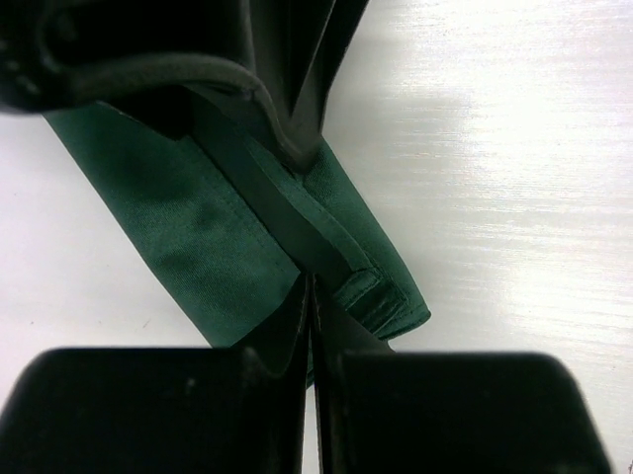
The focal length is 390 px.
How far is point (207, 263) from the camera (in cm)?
15.1
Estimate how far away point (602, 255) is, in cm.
13.7
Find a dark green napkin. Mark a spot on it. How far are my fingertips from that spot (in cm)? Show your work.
Where the fingertips would meet: pixel (308, 286), depth ≈ 14.9 cm
Dark green napkin: pixel (214, 252), depth ≈ 14.9 cm
Forward = object depth − fingertip depth = 14.9 − 14.9 = 0.0 cm
Right of the fingertips ≈ -3.6 cm
Down from the fingertips ≈ -1.3 cm
Distance = √(forward² + right² + down²) = √(0.0² + (-3.6)² + (-1.3)²) = 3.8 cm
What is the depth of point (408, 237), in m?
0.152
